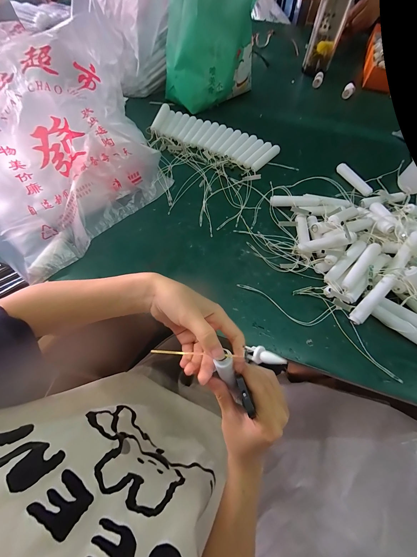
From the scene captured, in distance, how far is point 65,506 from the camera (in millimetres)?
174

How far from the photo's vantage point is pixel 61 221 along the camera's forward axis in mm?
395

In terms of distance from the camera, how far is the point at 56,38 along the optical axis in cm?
34.9

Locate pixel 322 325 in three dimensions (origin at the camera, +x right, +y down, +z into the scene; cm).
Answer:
(17.0, 7.1, 34.2)

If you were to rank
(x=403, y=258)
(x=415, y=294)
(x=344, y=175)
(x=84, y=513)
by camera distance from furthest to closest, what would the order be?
(x=344, y=175) > (x=403, y=258) > (x=415, y=294) > (x=84, y=513)

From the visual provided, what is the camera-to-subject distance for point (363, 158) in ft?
1.72

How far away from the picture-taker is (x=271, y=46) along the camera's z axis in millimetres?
753

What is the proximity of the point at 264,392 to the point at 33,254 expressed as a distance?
39.9 cm

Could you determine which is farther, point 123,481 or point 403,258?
point 403,258

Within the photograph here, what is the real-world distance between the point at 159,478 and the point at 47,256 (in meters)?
0.36

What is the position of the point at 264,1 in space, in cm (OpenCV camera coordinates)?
(35.2, -173.3, 143.8)

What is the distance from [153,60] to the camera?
61.0 cm

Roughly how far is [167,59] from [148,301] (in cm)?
65.6

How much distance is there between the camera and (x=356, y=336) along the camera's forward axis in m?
0.34

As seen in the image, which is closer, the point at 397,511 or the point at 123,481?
the point at 123,481

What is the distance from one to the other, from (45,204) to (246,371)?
1.284 feet

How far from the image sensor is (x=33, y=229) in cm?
37.9

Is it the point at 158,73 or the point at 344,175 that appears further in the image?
the point at 158,73

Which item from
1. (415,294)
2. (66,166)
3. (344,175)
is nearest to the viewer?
(415,294)

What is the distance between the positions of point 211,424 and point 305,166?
0.58 meters

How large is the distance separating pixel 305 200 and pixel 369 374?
0.30 metres

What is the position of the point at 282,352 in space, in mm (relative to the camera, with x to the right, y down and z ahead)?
(105, 105, 326)

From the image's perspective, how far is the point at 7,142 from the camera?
0.36 metres
